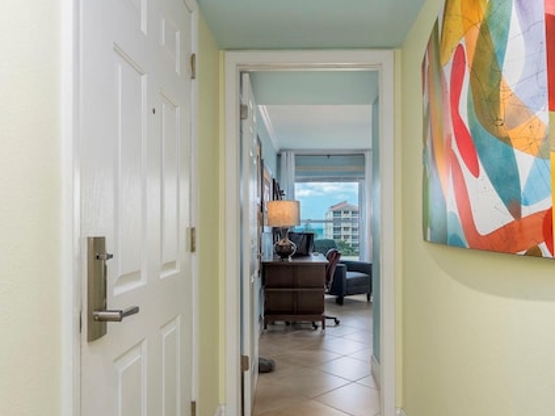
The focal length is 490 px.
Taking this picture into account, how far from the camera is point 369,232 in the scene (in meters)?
8.19

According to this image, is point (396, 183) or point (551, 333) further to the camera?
point (396, 183)

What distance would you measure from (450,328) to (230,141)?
1.58m

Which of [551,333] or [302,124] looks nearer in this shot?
[551,333]

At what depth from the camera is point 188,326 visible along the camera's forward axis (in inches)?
81.6

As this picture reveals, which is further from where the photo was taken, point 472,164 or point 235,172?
point 235,172

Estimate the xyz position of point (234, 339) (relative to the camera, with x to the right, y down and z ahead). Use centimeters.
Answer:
(-24, 74, 277)

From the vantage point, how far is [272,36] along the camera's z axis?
2601 mm

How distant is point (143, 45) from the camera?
59.6 inches

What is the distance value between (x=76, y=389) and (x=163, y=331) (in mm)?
649

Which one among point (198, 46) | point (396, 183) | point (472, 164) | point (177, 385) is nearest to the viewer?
point (472, 164)

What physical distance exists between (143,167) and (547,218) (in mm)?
1121

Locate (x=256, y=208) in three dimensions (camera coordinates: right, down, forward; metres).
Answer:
(-0.15, 0.00, 3.69)

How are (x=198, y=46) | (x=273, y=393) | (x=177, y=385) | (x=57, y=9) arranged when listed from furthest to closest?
(x=273, y=393)
(x=198, y=46)
(x=177, y=385)
(x=57, y=9)

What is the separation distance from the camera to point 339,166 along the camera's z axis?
830cm

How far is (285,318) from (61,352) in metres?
4.22

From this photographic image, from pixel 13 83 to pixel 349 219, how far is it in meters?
7.91

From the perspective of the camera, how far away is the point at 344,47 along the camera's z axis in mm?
2749

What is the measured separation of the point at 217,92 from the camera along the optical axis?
2747 millimetres

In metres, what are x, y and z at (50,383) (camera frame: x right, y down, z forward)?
(-0.46, 0.36, 1.03)

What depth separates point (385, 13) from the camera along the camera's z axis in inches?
89.9

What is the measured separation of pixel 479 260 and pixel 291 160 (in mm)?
6844

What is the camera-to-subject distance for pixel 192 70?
2.12 meters
